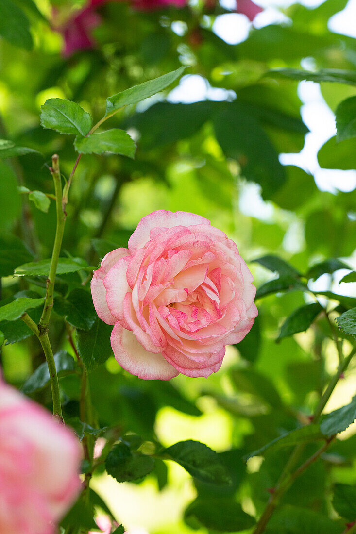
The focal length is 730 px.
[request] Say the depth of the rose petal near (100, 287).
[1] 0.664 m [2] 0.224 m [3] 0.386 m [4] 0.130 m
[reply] 3
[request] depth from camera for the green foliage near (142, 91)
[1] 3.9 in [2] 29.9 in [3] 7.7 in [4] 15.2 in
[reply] 4
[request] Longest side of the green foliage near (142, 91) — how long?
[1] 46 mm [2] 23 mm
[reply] 1
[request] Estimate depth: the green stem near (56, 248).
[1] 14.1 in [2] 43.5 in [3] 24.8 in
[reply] 1
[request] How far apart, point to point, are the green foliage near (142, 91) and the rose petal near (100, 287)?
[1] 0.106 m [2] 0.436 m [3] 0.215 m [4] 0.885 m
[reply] 1
